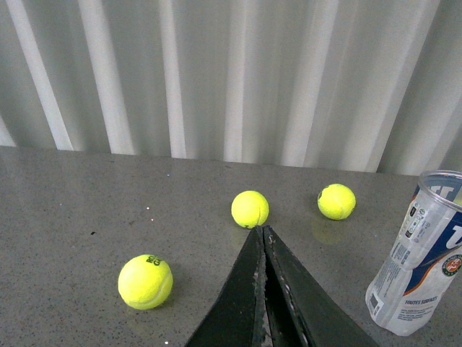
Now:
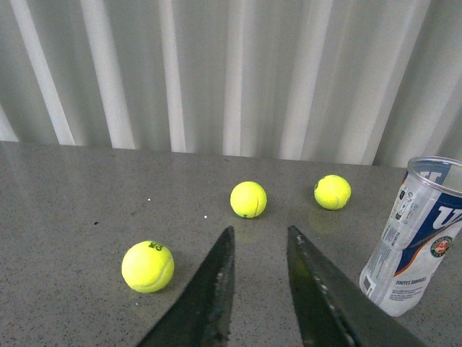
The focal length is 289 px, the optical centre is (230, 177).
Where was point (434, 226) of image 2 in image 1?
[448, 246]
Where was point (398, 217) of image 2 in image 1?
[408, 234]
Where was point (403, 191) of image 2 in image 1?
[413, 208]
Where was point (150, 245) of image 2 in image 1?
[148, 259]
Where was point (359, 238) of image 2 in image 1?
[364, 250]
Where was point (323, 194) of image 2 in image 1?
[327, 204]
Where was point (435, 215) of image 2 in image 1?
[449, 235]
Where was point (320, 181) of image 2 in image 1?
[323, 190]
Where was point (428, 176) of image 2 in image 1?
[439, 191]
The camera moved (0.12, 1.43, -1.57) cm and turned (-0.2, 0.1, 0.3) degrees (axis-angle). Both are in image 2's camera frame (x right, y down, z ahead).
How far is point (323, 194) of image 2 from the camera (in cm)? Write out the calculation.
In image 1: (327, 204)
Lens distortion: small
With the camera's turn undone = (327, 204) rotated by (0.2, -0.1, -0.3) degrees = (327, 202)
Shift in y = 202 − 194 = 8 px, too small to triangulate
Depth by eye ≈ 56.4 cm
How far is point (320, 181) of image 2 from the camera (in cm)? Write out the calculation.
In image 1: (323, 190)
Lens distortion: small
With the camera's turn undone = (323, 190) rotated by (0.2, -0.1, -0.3) degrees = (322, 188)
Shift in y = 188 − 181 = 7 px, too small to triangulate
Depth by eye ≈ 58.2 cm
